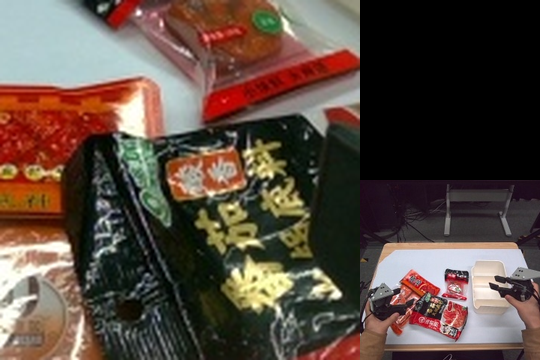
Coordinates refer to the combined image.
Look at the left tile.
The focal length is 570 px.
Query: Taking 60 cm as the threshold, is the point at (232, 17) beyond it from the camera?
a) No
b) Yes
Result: a
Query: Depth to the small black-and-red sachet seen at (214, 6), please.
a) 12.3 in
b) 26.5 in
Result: a
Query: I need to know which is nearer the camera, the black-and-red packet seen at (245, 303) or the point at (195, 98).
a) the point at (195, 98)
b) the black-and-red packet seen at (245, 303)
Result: b
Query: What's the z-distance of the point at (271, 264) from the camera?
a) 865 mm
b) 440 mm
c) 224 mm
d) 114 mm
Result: c
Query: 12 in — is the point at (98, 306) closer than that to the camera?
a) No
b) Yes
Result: b
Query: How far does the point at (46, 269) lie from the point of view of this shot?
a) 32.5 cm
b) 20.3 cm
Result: b
